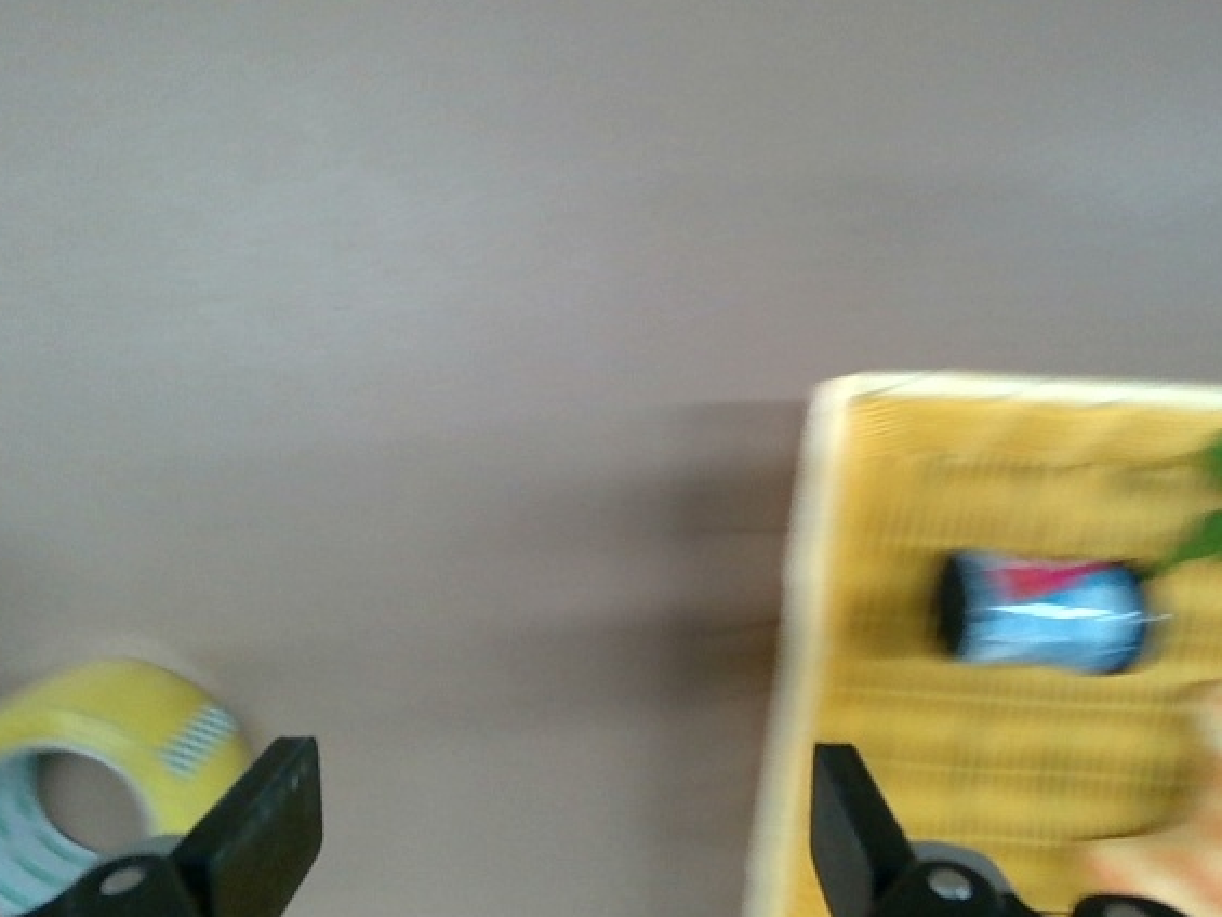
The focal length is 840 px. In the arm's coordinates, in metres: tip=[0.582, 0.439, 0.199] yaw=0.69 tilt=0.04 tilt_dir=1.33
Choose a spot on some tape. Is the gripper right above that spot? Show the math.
Tape: pixel (128, 714)
Spot straight below the gripper: (586, 549)
Offset right in the picture: about -0.185 m
Offset up in the picture: about -0.057 m
Picture right, in the arm's axes = (cos(yaw), sin(yaw)) = (cos(0.69), sin(0.69)) = (0.771, 0.637)
Picture up, in the arm's axes = (-sin(yaw), cos(yaw)) = (-0.637, 0.771)
Move = offset right * picture right + offset up * picture up = -0.185 * (0.771, 0.637) + (-0.057) * (-0.637, 0.771) = (-0.106, -0.162) m
Goal = tip + move = (0.582, 0.439) + (-0.106, -0.162) = (0.476, 0.277) m
Distance to move = sqrt((-0.106)^2 + (-0.162)^2) = 0.194 m
Lined up (within 0.02 m)? 0.194 >= 0.02, so no
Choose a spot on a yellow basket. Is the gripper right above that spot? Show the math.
Yellow basket: pixel (1011, 762)
Spot straight below the gripper: (586, 549)
Offset right in the picture: about 0.195 m
Offset up in the picture: about -0.104 m
Picture right, in the arm's axes = (cos(yaw), sin(yaw)) = (cos(0.69), sin(0.69)) = (0.771, 0.637)
Picture up, in the arm's axes = (-sin(yaw), cos(yaw)) = (-0.637, 0.771)
Move = offset right * picture right + offset up * picture up = 0.195 * (0.771, 0.637) + (-0.104) * (-0.637, 0.771) = (0.217, 0.044) m
Goal = tip + move = (0.582, 0.439) + (0.217, 0.044) = (0.799, 0.483) m
Distance to move = sqrt(0.217^2 + 0.044^2) = 0.221 m
Lined up (within 0.02 m)? 0.221 >= 0.02, so no
